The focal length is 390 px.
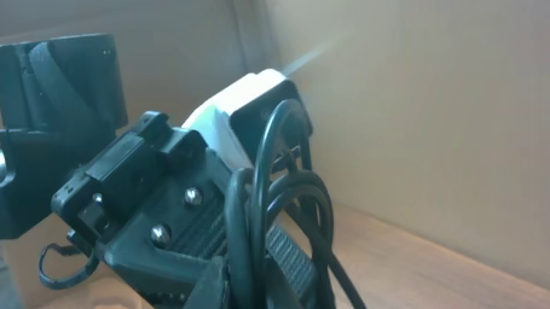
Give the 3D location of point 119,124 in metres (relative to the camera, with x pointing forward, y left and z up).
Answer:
(0.231, 0.095, 0.018)

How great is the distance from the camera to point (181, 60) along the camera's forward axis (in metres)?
0.960

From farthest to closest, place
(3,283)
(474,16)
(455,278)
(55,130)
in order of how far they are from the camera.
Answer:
(3,283)
(455,278)
(474,16)
(55,130)

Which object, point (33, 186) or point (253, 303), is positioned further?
point (33, 186)

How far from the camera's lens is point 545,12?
0.524 m

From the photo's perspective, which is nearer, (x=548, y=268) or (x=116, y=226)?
(x=116, y=226)

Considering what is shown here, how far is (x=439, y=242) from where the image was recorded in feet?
2.687

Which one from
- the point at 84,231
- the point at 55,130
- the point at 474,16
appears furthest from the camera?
the point at 474,16

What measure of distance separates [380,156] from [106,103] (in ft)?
2.396

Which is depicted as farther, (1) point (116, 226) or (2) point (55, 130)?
(2) point (55, 130)

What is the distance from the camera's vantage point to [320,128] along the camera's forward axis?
1017 millimetres

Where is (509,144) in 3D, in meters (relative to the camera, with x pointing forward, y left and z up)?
(0.628, -0.360, 0.017)

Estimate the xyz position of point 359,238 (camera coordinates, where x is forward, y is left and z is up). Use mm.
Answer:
(889, -184, -184)

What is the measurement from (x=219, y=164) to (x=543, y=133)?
0.572 m

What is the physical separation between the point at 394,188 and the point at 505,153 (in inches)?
10.45

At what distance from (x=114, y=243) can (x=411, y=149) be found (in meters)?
0.717

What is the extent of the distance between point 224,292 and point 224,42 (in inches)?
38.98

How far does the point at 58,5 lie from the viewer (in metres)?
0.817

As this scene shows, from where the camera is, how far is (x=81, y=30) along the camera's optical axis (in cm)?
84.6

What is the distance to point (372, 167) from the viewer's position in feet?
2.976

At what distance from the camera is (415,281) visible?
2.378 feet

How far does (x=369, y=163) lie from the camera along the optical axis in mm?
914

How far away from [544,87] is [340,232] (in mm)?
513
